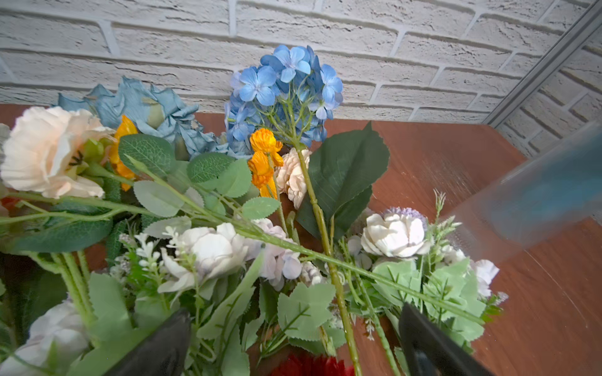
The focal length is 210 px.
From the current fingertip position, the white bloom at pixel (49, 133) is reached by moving sixteen centimetres to the left, six centimetres up and eight centimetres forward.
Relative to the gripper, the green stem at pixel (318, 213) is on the right.
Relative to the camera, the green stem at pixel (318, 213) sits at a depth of twenty-four centimetres.
